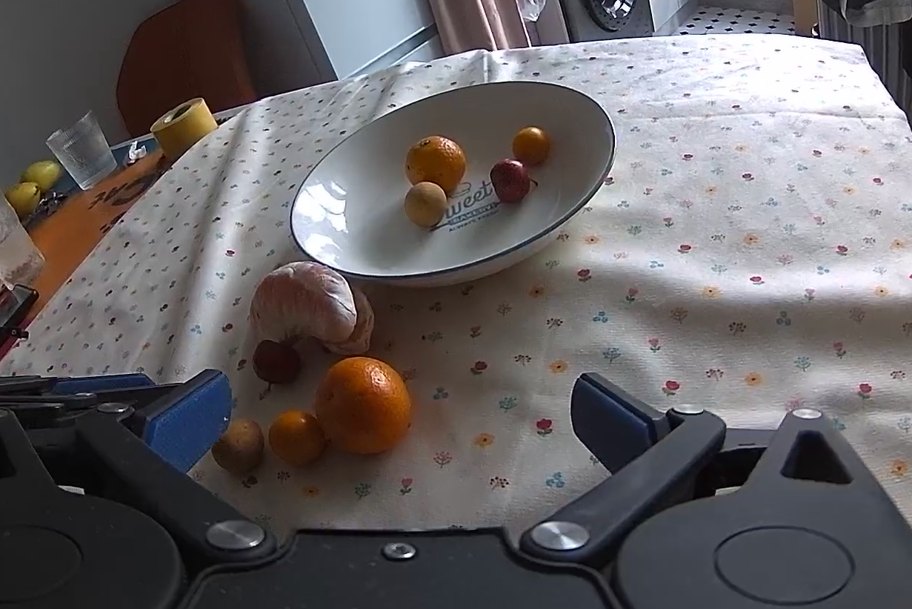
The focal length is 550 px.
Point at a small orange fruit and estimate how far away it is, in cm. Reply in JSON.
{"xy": [364, 404], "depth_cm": 22.2}
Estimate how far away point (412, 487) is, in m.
0.22
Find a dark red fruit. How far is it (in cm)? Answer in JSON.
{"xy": [273, 361], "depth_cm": 28.5}
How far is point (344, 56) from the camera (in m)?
1.15
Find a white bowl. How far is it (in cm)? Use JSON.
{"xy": [352, 224], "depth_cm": 36.9}
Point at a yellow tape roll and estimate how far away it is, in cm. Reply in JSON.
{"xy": [191, 120], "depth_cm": 64.9}
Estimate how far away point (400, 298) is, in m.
0.32
